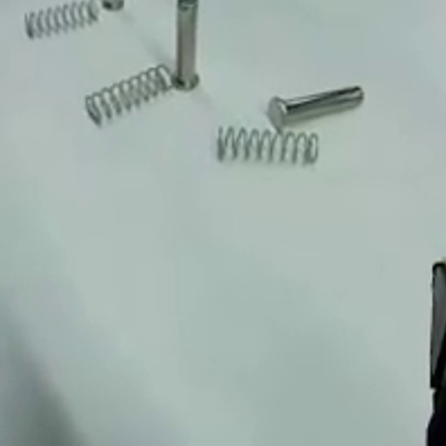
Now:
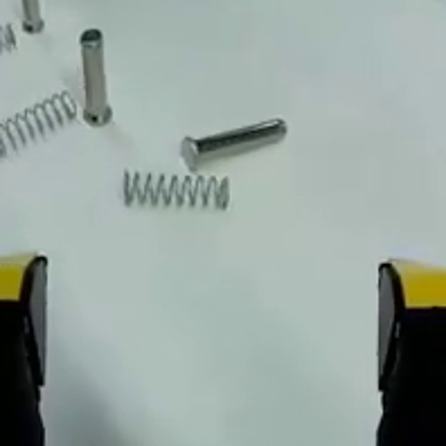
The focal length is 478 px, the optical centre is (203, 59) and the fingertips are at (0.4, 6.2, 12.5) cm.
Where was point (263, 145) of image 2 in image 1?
[343, 110]
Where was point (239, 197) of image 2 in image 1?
[326, 154]
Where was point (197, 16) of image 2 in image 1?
out of view
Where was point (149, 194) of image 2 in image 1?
[242, 149]
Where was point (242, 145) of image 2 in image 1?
[324, 108]
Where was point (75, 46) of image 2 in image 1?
[169, 11]
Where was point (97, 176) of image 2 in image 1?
[190, 136]
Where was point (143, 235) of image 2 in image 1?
[232, 190]
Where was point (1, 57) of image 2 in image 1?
[82, 31]
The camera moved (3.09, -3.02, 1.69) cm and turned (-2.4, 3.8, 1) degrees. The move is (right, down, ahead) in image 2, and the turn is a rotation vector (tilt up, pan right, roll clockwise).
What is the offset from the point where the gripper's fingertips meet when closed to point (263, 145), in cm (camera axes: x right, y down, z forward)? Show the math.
Match in image 1: (343, 110)
Lens distortion: small
With the camera's turn undone = (343, 110) rotated by (2.4, -3.8, -1) degrees = (309, 87)
Disparity in y = 87 - 145 = -58 px
Pixels from centre = 87 - 59 = 28 px
Depth = (focal length * move down - pixels from centre * move ahead) / disparity = (478 * (-3.02) - 28 * 1.69) / (-58) = (-1443.56 - 47.32) / (-58) = -1490.88 / (-58) = 25.7 cm
Right of the camera = (x - centre x) * depth / focal length = (263 - 203) * 25.7 / 478 = 3.2 cm
Down from the camera = (y - centre y) * depth / focal length = (145 - 59) * 25.7 / 478 = 4.6 cm
Offset = (right, down, depth) - fingertips = (3.2, 4.6, 25.7) - (0.4, 6.2, 12.5) = (2.8, -1.6, 13.2) cm
Between the fingers? no
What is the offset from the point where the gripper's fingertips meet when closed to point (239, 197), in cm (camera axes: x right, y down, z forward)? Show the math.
Match in image 1: (326, 154)
Lens distortion: small
With the camera's turn undone = (326, 154) rotated by (2.4, -3.8, -1) degrees = (293, 130)
Disparity in y = 130 - 197 = -67 px
Pixels from centre = 130 - 59 = 71 px
Depth = (focal length * move down - pixels from centre * move ahead) / disparity = (478 * (-3.02) - 71 * 1.69) / (-67) = (-1443.56 - 119.99) / (-67) = -1563.55 / (-67) = 23.3 cm
Right of the camera: about 1.8 cm
Down from the camera: about 6.9 cm
Offset = (right, down, depth) - fingertips = (1.8, 6.9, 23.3) - (0.4, 6.2, 12.5) = (1.4, 0.7, 10.8) cm
Between the fingers? no
